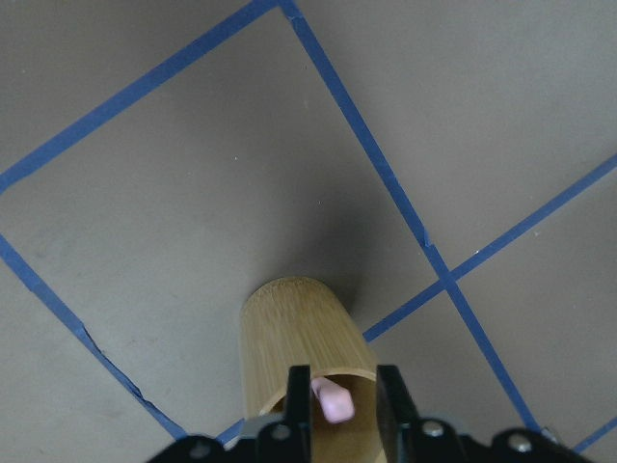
the surface at <576, 445> observed depth	424 mm
viewer distance to the surface at <112, 278>	302 mm
depth at the surface at <250, 152>	299 mm
the surface at <110, 354> z distance from camera	315 mm
the surface at <226, 146> depth from viewpoint	295 mm
the surface at <226, 146> to the surface at <112, 278> dist	118 mm
the surface at <473, 231> depth	346 mm
